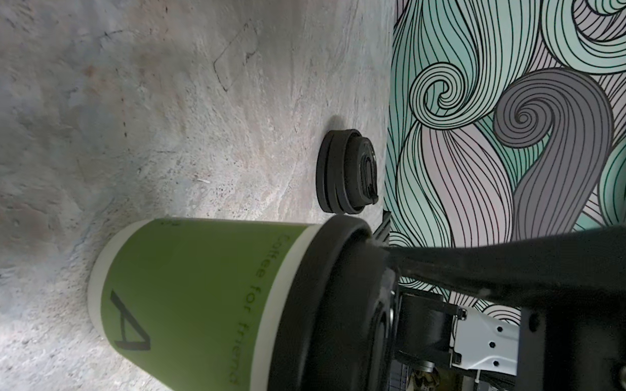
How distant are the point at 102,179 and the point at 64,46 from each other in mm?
50

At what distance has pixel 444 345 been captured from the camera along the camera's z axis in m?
0.393

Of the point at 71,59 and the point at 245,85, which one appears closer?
the point at 71,59

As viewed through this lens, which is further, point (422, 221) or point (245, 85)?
point (422, 221)

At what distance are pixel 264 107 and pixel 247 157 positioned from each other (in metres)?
0.042

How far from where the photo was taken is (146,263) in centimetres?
13.0

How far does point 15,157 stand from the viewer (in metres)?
0.116

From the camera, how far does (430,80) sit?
0.682 m

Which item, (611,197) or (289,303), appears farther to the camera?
(611,197)

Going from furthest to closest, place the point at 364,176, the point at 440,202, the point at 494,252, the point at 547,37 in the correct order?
the point at 440,202
the point at 547,37
the point at 364,176
the point at 494,252

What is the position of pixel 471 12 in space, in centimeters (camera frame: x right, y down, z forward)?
(27.7, -30.0, 63.3)

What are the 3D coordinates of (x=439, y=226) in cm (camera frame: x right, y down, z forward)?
(26.4, 6.3, 73.3)

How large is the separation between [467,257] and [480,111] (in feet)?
2.042

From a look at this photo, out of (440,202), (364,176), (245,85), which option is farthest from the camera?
(440,202)

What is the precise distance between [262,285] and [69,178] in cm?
9.5

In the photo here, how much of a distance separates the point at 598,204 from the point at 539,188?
90mm

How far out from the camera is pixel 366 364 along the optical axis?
0.092 meters

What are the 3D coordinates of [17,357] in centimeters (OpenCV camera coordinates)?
(-11.2, 5.7, 12.0)

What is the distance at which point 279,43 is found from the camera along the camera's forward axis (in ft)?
0.900

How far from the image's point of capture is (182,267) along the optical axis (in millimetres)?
120

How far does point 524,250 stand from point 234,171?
0.175 m

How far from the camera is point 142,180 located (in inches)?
6.51

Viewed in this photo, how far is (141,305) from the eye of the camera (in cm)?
12.3
